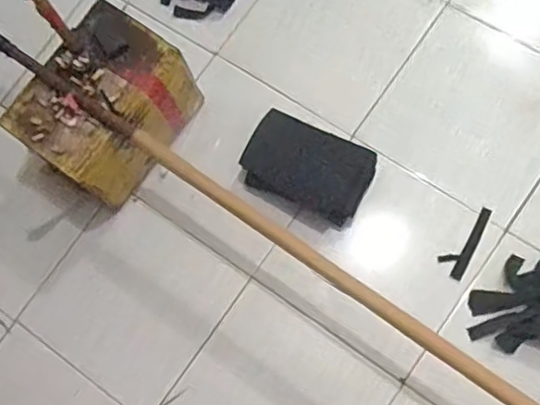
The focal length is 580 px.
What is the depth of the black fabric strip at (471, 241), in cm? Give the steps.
Edge pixels: (490, 209), (440, 263)
Actual size ≈ 16.2 cm
Apparent size = √((490 - 440)² + (263 - 209)²) = 74 px
Depth = focal length × actual size / apparent size = 580 × 16.2 / 74 = 127.0 cm
